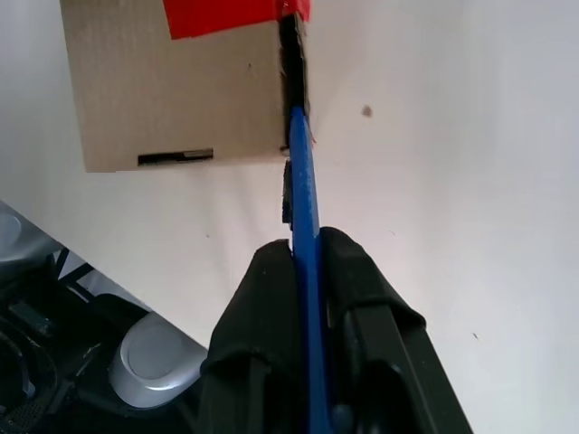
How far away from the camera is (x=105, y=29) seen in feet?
0.408

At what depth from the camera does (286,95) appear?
116 millimetres

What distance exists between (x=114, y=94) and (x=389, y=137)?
0.464 ft

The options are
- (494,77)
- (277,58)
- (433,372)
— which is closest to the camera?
(433,372)

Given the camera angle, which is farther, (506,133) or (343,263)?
(506,133)

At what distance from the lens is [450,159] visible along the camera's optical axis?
0.195 m

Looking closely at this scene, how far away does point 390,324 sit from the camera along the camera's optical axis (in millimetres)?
61

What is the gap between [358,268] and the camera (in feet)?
0.235

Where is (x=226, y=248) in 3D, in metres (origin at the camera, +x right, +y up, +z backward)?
(-0.037, -0.023, -0.239)

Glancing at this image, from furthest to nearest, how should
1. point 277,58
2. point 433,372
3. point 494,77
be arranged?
point 494,77 > point 277,58 > point 433,372

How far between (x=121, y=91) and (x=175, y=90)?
0.070 feet

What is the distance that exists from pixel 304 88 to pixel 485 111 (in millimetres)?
123

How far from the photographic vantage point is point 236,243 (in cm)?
23.7

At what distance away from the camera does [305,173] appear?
9.7cm

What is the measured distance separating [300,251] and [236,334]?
2.6 centimetres

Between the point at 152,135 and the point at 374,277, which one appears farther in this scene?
the point at 152,135

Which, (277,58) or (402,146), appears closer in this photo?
(277,58)

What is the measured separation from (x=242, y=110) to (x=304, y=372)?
86mm

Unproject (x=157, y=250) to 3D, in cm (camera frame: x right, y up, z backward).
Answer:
(-8.8, -2.7, -25.2)

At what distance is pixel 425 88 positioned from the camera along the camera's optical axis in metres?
0.192

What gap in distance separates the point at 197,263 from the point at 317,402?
197 mm

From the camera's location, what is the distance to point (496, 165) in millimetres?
191

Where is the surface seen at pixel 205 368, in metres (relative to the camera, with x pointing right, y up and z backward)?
(-0.013, -0.026, -0.059)
